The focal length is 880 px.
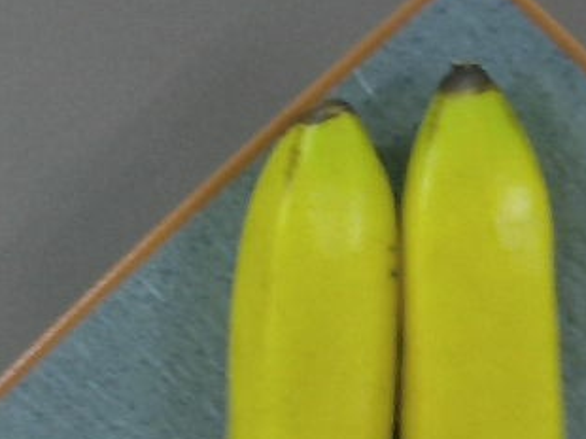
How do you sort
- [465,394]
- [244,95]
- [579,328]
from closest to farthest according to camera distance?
1. [465,394]
2. [579,328]
3. [244,95]

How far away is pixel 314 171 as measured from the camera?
0.191 m

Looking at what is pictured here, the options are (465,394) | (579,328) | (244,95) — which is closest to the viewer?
(465,394)

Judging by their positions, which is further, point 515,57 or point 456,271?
point 515,57

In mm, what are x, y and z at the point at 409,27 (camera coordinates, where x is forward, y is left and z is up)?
(208, -27, 45)

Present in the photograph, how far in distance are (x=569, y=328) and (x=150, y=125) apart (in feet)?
0.482

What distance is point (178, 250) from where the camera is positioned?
216 millimetres

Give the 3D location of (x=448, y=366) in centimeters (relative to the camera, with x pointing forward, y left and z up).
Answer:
(18.4, -3.3, -3.1)

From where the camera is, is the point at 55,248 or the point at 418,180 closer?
the point at 418,180

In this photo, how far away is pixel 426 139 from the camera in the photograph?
0.636ft

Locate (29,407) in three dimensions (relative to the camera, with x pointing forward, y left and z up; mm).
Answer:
(217, 64, -46)

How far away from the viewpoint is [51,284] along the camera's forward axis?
0.928 feet

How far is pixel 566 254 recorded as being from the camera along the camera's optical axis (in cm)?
20.6

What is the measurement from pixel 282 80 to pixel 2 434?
0.433 feet

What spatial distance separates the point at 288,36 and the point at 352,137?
0.095m

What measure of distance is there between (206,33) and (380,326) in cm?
13.4

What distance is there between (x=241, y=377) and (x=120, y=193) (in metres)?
0.106

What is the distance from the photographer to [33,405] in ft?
0.713

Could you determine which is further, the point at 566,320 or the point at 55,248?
the point at 55,248

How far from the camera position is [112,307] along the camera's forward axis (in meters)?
0.217

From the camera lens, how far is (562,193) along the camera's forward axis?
20.8 centimetres

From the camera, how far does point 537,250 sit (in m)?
0.185

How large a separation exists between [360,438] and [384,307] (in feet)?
0.094
